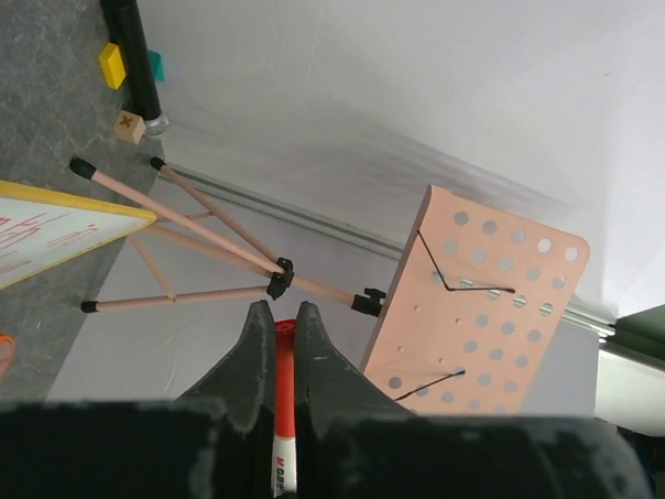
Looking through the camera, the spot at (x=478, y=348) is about 71.1 cm away.
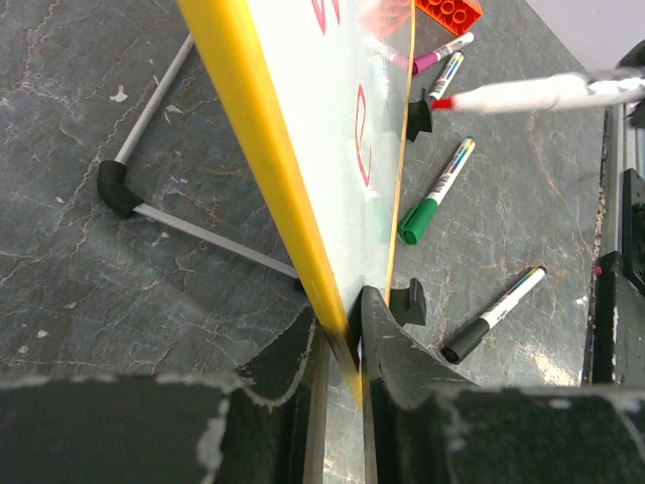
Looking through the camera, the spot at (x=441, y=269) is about 28.7 cm away.
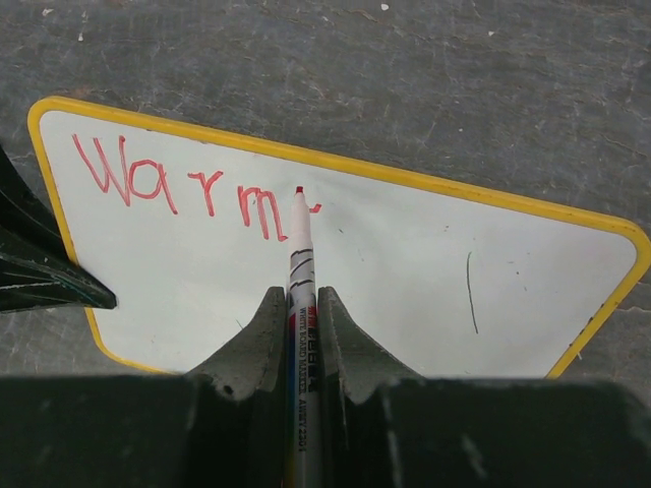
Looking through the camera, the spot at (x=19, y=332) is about 36.0 cm away.
